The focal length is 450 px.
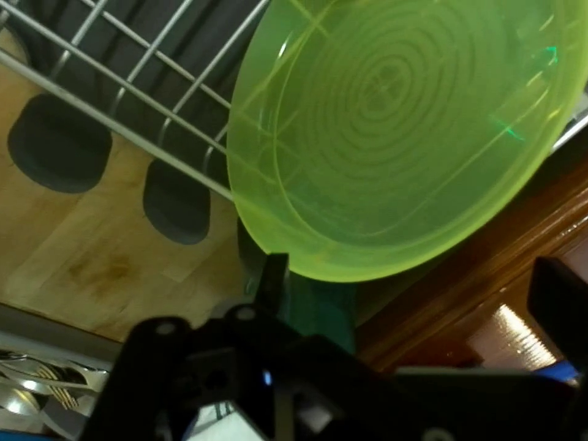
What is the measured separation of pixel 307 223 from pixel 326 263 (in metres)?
0.03

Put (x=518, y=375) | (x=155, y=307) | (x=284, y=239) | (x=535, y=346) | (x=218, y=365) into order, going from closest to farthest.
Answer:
(x=518, y=375) → (x=218, y=365) → (x=284, y=239) → (x=535, y=346) → (x=155, y=307)

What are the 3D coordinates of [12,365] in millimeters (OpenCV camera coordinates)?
(-252, 130, 422)

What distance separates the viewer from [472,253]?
30.3 cm

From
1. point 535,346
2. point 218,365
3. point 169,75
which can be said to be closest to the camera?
point 218,365

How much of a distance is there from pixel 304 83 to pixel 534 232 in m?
0.17

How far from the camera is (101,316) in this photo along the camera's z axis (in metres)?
0.45

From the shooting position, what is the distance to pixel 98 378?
43.4 cm

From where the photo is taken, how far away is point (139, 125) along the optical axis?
0.31 metres

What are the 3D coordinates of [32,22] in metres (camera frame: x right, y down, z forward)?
(-0.129, -0.098, 0.232)

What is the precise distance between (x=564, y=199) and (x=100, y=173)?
10.59 inches

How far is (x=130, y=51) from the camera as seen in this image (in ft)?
0.87

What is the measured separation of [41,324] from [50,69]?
0.798ft

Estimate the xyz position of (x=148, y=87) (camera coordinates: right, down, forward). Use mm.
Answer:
(-87, -79, 276)

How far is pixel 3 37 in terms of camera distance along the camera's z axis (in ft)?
0.94

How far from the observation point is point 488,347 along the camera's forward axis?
333 millimetres

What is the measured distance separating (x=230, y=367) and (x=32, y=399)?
45.1 centimetres

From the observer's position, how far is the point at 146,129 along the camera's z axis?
0.31 metres

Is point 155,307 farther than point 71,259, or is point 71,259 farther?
point 155,307

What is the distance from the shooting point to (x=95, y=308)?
17.34 inches

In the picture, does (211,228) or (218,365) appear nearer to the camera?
(218,365)

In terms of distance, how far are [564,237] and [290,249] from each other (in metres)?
0.19

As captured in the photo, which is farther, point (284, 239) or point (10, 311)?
point (10, 311)
